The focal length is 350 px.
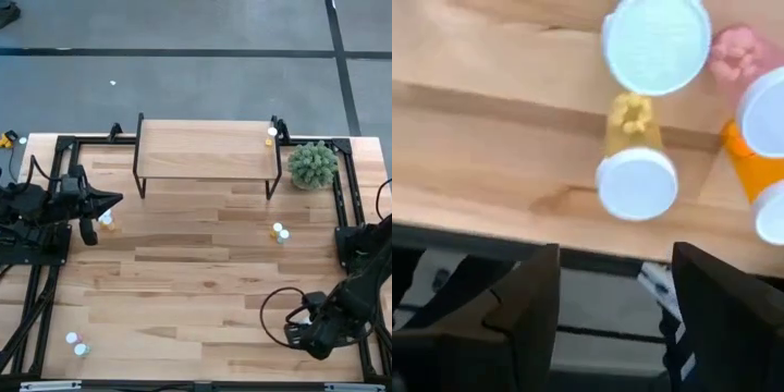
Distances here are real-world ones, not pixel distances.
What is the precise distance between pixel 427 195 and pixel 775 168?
7.17 inches

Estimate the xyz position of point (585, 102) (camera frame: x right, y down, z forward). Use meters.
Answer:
(-0.001, -0.044, 0.168)

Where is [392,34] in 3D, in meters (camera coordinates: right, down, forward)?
(-0.084, -0.070, 0.151)

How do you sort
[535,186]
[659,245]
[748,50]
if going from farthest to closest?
[659,245], [535,186], [748,50]

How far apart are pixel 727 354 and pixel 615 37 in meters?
0.077

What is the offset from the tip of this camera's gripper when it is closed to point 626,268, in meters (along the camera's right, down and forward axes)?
(0.015, 0.030, 0.130)

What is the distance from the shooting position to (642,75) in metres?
0.093

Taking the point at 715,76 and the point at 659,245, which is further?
the point at 659,245

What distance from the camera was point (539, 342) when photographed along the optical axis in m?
0.076

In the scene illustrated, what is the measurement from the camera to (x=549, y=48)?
153 mm

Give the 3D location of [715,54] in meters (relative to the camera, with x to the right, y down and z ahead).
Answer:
(0.054, -0.059, 0.148)

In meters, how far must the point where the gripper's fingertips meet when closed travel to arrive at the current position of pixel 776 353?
0.056

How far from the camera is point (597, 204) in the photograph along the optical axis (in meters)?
0.208

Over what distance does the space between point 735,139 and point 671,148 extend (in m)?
0.032

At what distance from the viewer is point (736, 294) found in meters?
0.071

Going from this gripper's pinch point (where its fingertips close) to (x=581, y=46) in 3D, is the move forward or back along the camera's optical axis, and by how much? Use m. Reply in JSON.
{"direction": "forward", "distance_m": 0.043}

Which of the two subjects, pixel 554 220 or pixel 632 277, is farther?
pixel 632 277

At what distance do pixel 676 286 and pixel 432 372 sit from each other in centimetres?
7.9

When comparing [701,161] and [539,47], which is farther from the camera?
[701,161]

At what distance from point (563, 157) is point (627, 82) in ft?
0.319

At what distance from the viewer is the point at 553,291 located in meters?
0.089

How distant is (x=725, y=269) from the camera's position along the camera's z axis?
8.4 centimetres

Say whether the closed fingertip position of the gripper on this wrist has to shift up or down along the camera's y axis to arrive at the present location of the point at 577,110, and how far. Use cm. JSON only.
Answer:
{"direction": "up", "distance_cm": 6.0}

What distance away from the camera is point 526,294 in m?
0.071

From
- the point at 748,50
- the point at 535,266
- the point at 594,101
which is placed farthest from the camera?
the point at 594,101

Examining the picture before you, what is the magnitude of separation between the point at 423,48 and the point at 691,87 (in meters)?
0.121

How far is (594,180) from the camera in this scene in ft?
0.645
